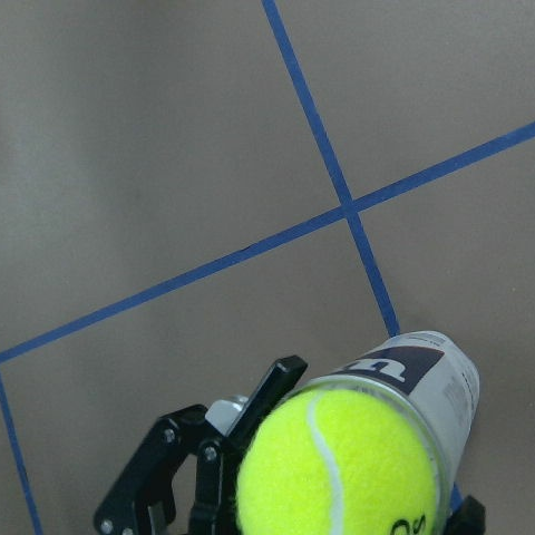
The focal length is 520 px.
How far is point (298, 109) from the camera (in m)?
0.417
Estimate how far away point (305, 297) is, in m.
0.413
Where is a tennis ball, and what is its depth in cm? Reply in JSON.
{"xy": [336, 463], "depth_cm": 12.7}
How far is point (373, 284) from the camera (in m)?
0.395
